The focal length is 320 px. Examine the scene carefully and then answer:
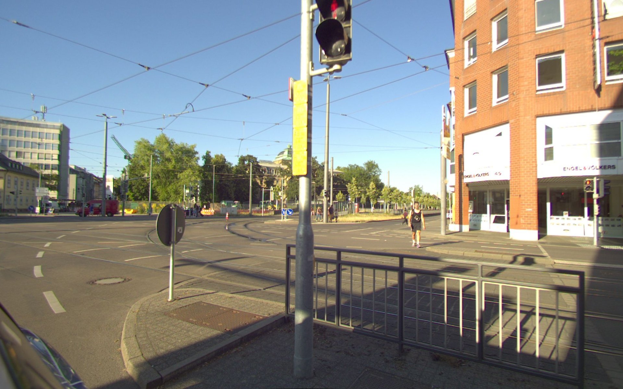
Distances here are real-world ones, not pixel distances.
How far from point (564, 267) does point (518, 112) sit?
1263 cm

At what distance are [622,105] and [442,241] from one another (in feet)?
34.5

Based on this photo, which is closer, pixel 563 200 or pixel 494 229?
pixel 494 229

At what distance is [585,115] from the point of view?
16282 millimetres

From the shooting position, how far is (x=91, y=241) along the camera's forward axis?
13.3m

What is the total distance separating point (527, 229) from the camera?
17.4 meters

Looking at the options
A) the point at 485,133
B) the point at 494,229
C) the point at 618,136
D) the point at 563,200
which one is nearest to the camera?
the point at 618,136

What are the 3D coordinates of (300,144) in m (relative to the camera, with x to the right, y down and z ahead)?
(-0.05, -0.41, 2.77)

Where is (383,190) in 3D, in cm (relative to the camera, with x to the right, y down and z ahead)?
(1656, -62, 6976)

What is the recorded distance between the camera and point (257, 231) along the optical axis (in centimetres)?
2008

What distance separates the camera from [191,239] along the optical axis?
1444 cm

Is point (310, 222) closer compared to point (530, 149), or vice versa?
point (530, 149)

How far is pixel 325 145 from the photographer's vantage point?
31667 millimetres

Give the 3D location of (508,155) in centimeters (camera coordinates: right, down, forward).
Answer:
(1170, -211, 1874)

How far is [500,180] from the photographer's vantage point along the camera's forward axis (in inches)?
740

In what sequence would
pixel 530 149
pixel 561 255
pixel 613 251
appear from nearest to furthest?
pixel 561 255 → pixel 613 251 → pixel 530 149

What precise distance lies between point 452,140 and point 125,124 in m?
38.2

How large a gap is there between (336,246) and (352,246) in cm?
60

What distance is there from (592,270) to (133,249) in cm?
1308

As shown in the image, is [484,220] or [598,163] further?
[484,220]

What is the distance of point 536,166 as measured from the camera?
17.3 m

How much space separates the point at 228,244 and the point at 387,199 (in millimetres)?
60980

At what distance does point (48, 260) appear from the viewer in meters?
8.48
